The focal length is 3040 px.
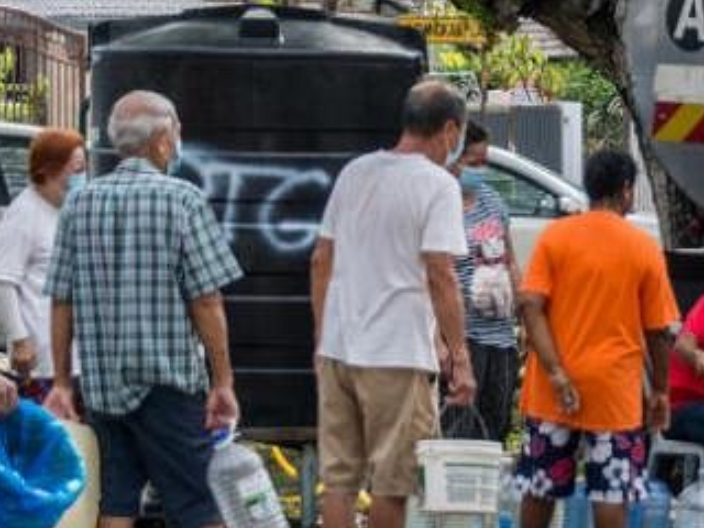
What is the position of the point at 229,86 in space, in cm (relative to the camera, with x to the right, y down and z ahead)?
(-47, -68, 1172)

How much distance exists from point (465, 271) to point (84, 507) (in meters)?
2.81

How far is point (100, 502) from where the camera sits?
30.1 ft

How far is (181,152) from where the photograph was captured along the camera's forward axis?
38.3ft

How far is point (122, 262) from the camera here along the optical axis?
29.0ft

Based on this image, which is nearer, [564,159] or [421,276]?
[421,276]

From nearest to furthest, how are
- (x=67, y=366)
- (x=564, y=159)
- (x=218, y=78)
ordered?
(x=67, y=366), (x=218, y=78), (x=564, y=159)

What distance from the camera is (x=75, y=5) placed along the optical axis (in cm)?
4002

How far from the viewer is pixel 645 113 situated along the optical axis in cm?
1203

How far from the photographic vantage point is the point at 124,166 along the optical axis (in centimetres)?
897

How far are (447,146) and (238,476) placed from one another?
4.16ft

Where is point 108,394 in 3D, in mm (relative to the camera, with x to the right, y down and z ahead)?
(-707, 381, 8843)

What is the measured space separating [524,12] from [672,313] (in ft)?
16.0

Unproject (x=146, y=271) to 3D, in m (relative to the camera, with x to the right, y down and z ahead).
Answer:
(-0.60, 0.02, 8.81)

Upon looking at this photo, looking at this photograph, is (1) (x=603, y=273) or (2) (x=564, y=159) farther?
(2) (x=564, y=159)

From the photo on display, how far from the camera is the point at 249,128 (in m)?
11.7

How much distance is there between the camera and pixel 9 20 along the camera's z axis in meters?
30.1

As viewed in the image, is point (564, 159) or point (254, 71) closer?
point (254, 71)

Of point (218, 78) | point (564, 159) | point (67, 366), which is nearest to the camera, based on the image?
point (67, 366)

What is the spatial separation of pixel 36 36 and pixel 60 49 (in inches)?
10.7

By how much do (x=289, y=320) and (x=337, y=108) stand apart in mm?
842

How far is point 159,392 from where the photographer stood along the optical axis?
29.0ft

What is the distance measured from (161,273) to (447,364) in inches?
56.2
